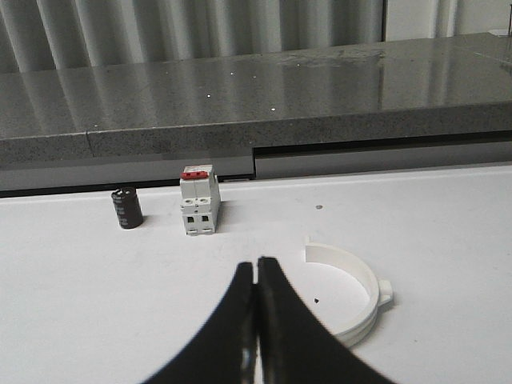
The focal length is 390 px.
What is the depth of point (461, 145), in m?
0.566
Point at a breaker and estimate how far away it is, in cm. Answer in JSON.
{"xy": [198, 179], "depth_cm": 46.2}
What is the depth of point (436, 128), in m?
0.538
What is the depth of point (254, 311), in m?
0.087
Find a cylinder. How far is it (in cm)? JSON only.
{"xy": [125, 199], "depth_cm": 48.7}
